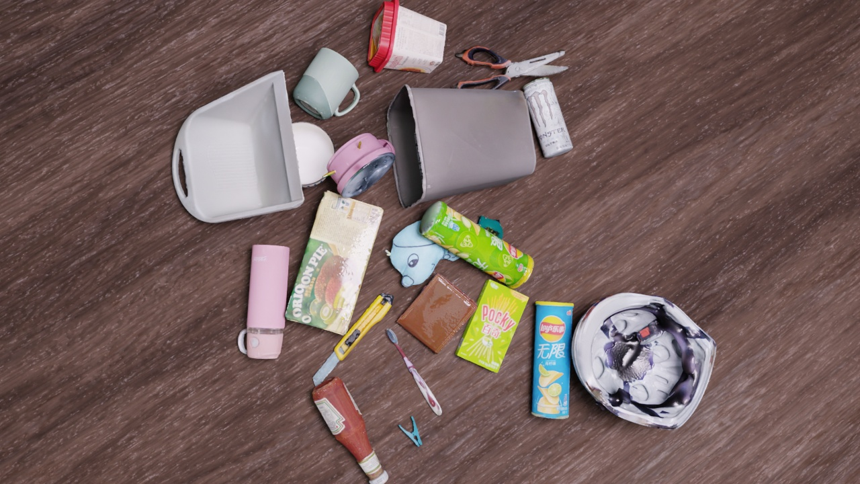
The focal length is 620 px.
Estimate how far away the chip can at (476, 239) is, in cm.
112.2
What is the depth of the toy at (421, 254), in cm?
114.7
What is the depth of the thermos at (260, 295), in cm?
109.6
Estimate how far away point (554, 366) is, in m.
1.115
